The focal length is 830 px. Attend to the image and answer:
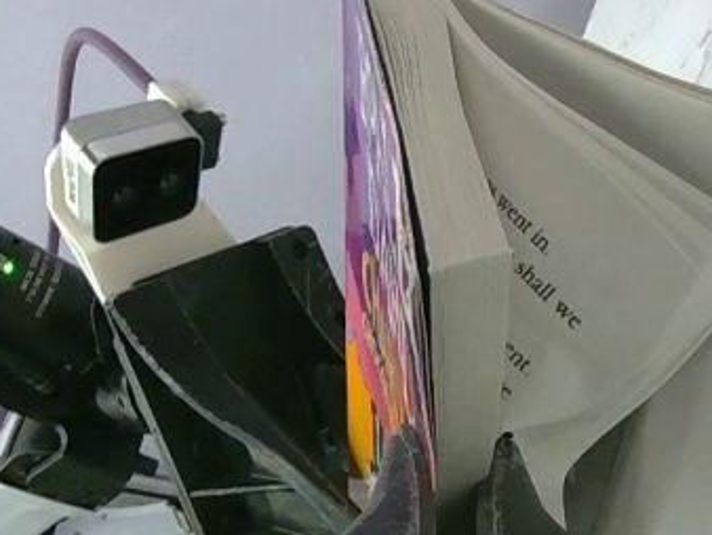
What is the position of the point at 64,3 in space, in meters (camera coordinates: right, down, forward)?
(-0.228, -0.208, 0.710)

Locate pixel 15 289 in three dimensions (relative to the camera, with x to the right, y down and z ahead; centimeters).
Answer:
(-13.5, 1.0, 35.2)

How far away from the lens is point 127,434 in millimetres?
414

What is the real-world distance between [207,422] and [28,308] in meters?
0.101

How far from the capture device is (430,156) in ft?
0.395

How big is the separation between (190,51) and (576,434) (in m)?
0.634

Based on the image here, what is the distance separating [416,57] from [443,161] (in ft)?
0.093

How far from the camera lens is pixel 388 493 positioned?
0.362 feet

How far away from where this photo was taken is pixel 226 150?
0.758m

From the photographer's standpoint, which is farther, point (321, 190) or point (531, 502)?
point (321, 190)

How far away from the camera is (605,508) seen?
181 mm

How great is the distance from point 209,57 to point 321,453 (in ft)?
1.704

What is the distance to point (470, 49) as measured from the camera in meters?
0.145

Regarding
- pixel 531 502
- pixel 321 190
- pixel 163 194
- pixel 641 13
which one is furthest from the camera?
pixel 321 190

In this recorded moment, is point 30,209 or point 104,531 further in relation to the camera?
point 30,209

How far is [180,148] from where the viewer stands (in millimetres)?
306

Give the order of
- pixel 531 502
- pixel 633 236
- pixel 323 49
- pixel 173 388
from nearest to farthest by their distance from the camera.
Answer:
pixel 531 502 → pixel 633 236 → pixel 173 388 → pixel 323 49

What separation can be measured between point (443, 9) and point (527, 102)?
2.4cm

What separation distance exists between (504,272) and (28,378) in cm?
30.4

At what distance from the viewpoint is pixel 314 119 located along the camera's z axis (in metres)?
0.745

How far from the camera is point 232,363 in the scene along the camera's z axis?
0.957ft

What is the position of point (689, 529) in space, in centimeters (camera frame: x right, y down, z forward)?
(7.6, 6.0, 17.6)

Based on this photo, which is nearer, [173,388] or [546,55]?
[546,55]
